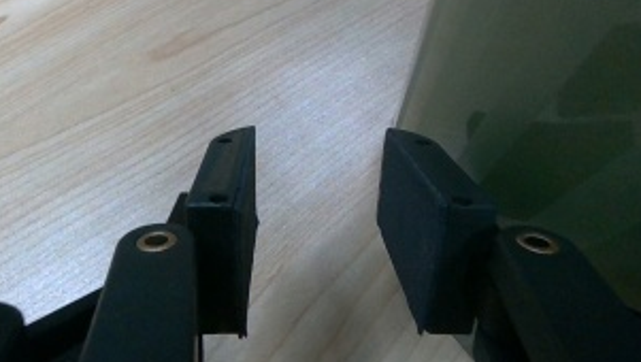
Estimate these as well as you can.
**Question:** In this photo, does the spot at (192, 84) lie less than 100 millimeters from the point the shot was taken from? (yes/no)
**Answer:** no

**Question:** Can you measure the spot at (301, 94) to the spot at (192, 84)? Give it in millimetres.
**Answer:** About 40 millimeters, straight-line.

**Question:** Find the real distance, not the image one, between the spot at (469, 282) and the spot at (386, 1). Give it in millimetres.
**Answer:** I get 147 millimeters.

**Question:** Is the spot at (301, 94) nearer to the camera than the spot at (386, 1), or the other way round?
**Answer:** The spot at (301, 94), by the look of it.

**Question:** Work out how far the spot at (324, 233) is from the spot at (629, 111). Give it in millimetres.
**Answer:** Straight line: 87 millimeters.

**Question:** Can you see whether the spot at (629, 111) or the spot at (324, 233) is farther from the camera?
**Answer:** The spot at (324, 233) is the farther one.

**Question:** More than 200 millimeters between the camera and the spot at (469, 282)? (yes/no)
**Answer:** no

